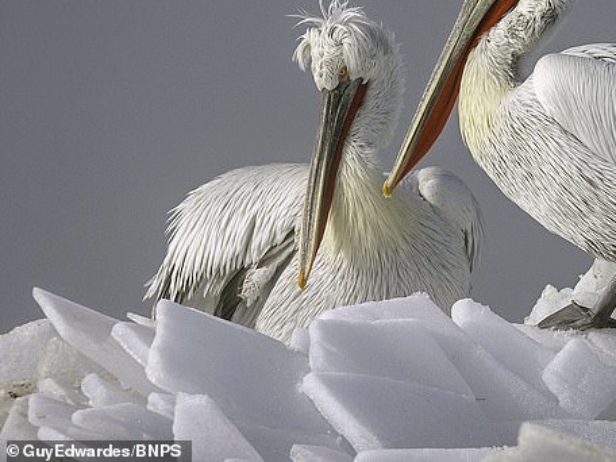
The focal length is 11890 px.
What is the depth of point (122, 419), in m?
18.747
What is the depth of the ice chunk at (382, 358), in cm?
1893.4
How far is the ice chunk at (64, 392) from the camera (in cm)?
1888.2
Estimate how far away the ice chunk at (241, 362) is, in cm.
1888.1
